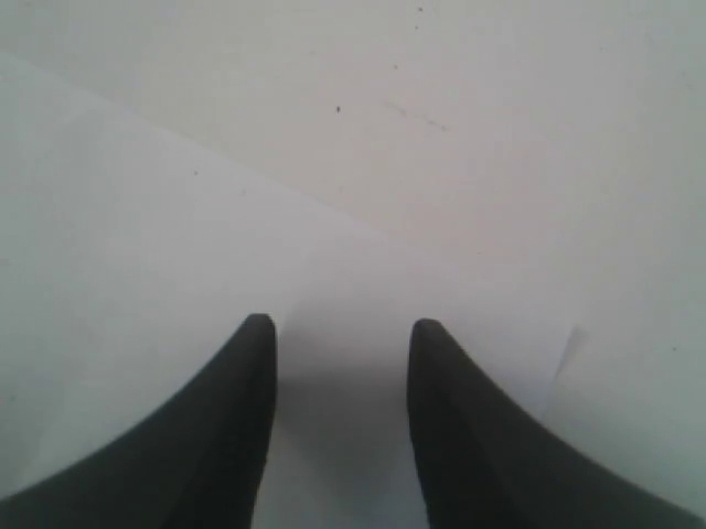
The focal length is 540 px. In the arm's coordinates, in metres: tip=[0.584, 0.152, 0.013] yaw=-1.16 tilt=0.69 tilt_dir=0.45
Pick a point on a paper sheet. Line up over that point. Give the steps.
Paper sheet: at (143, 243)
Going straight down, the gripper lands at: (349, 390)
Offset right in the image ≈ -0.056 m
Offset up in the image ≈ 0.037 m
Image right, in the arm's axes = (cos(yaw), sin(yaw)) = (cos(-1.16), sin(-1.16)) = (0.399, -0.917)
Image up, in the arm's axes = (-sin(yaw), cos(yaw)) = (0.917, 0.399)
Move = offset right × image right + offset up × image up = -0.056 × (0.399, -0.917) + 0.037 × (0.917, 0.399) = (0.012, 0.066) m
Target = tip + move = (0.584, 0.152) + (0.012, 0.066) = (0.596, 0.218) m
Distance to move = √(0.012² + 0.066²) = 0.067 m
Lined up already (within 0.02 m)? 0.067 ≥ 0.02, so no
